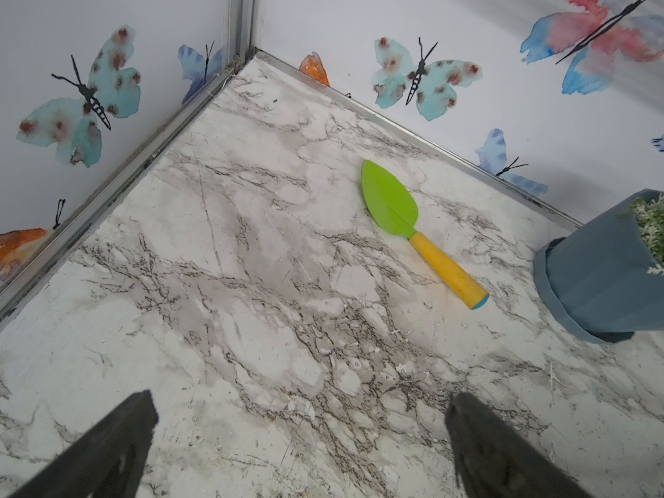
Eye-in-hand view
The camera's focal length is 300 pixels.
The gap between the jaw tips and the yellow handle at pixel (459, 281) is about 310 mm.
